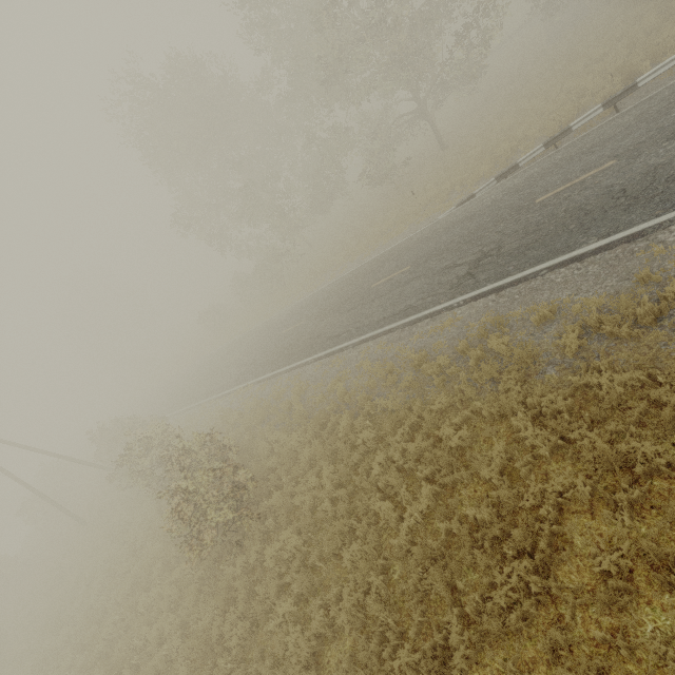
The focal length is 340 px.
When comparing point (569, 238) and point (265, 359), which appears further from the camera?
point (265, 359)

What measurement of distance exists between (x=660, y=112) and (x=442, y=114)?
2909 centimetres

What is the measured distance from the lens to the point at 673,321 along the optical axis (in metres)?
6.34

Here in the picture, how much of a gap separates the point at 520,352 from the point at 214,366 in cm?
2437

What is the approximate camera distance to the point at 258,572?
30.2 ft

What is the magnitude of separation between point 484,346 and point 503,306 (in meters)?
1.49

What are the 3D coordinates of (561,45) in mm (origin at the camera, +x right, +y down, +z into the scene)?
(14879, -19360, 22406)

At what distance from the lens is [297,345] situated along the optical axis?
1800cm

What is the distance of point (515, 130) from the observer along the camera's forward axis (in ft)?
58.0

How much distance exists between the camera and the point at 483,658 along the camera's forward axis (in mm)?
5113

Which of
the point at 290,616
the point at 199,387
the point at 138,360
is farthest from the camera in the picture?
the point at 138,360

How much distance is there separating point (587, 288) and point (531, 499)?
539 cm

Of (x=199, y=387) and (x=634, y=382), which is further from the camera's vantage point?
(x=199, y=387)

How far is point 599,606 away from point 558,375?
4.10 metres

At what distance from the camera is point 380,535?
7.68 m

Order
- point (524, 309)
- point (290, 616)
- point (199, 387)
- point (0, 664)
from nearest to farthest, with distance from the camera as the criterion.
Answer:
point (290, 616) < point (524, 309) < point (0, 664) < point (199, 387)

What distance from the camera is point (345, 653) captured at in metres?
6.48

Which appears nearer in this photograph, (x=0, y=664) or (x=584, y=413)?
(x=584, y=413)

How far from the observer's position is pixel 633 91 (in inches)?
460

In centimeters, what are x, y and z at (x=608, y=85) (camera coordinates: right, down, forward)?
(1087, -1011, 1356)

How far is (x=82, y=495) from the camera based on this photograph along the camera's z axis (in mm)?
28969

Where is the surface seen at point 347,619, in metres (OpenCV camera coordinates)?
(0.19, 5.40, 6.46)
